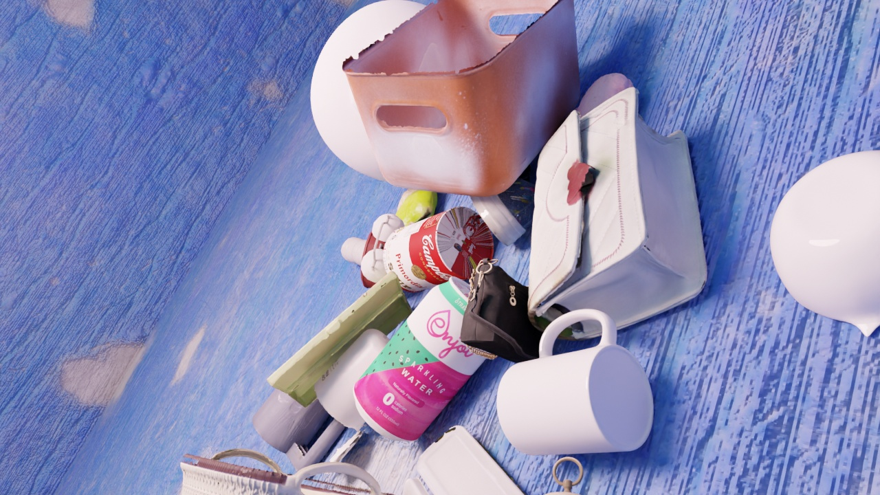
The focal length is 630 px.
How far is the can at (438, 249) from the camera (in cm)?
77.6
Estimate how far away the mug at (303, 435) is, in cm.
84.3
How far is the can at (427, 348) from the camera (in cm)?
65.4
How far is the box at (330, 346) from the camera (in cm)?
76.1
